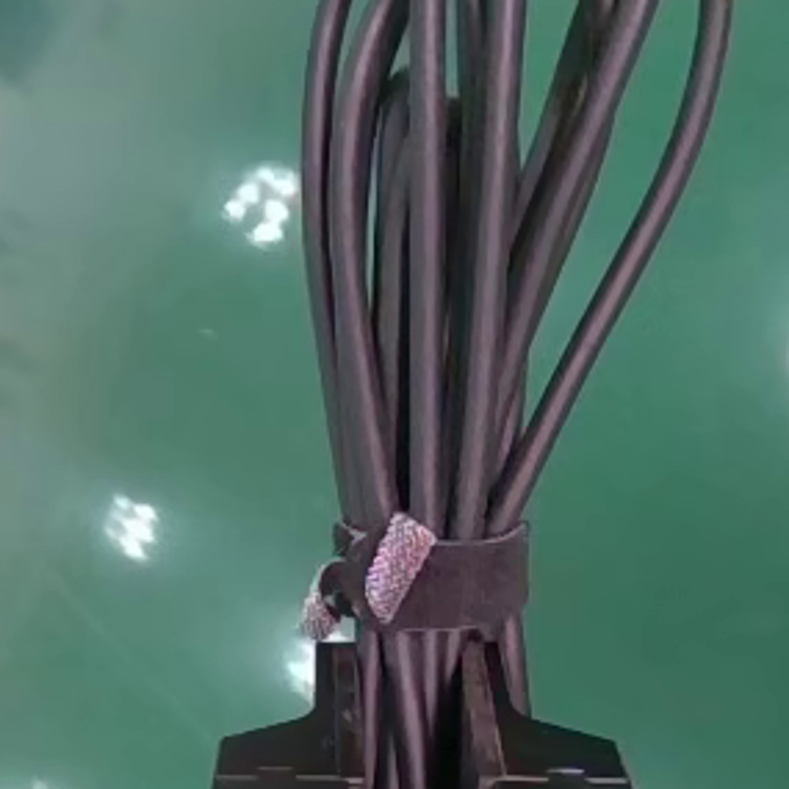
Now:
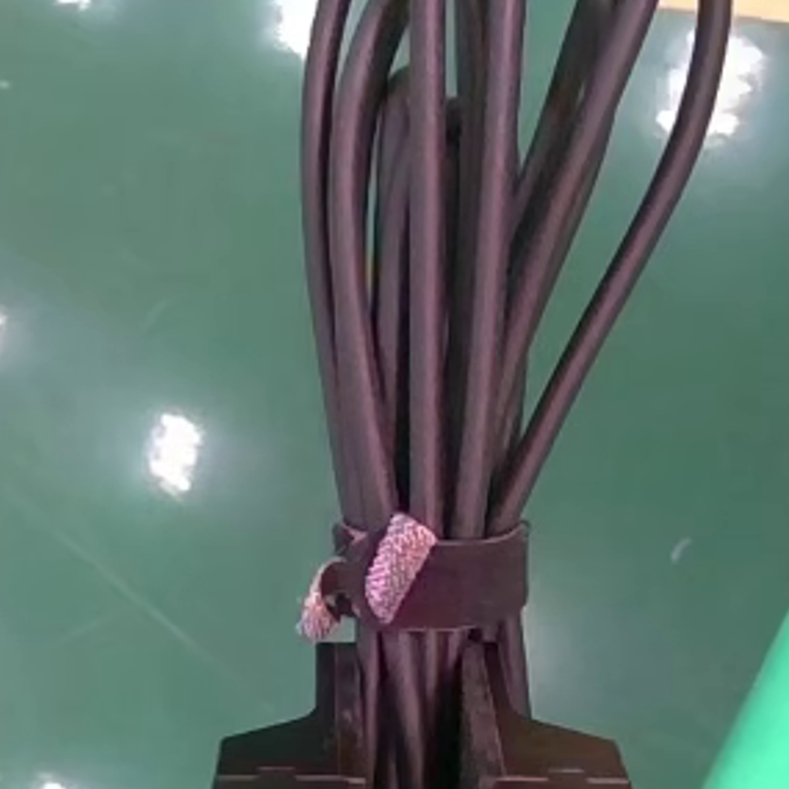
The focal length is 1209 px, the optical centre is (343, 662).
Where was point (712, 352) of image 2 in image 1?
out of view
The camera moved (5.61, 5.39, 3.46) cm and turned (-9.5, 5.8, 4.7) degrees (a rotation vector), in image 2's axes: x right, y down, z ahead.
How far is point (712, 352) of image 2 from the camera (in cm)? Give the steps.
In image 1: out of view, so can't triangulate
Estimated depth: about 49.7 cm
